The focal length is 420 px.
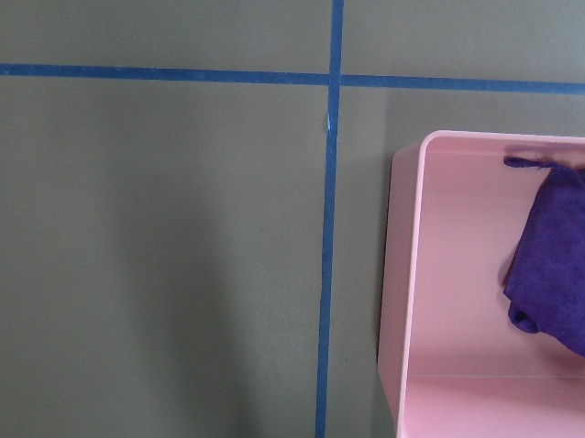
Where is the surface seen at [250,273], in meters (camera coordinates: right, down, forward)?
(-0.040, 0.052, 0.404)

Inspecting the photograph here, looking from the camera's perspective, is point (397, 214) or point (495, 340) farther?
point (495, 340)

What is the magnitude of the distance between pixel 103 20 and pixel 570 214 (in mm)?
455

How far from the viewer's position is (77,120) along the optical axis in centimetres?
37.8

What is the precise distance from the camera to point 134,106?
1.242ft

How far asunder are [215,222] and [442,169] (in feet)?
0.712

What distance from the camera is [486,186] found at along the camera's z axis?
1.311 feet

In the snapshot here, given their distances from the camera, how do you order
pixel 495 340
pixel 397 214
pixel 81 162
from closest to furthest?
1. pixel 397 214
2. pixel 81 162
3. pixel 495 340

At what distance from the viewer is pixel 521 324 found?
410mm

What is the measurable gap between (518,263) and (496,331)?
73 millimetres

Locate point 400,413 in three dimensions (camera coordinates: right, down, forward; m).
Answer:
(0.081, 0.146, 0.318)

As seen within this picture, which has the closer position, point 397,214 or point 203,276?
point 397,214

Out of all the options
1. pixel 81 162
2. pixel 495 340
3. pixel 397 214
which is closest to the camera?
pixel 397 214

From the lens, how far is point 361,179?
1.299 ft

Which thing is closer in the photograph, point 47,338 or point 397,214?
point 397,214

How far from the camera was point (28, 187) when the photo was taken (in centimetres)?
38.4

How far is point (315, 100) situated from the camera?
384mm

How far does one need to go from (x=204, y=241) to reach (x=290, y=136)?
126 millimetres

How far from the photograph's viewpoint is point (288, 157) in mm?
390

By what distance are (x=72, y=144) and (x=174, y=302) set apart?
172 millimetres

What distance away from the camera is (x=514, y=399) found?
39.1 cm

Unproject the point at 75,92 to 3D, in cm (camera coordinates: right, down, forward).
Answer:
(-19.2, -11.2, 37.5)

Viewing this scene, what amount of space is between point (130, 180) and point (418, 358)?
0.325 meters
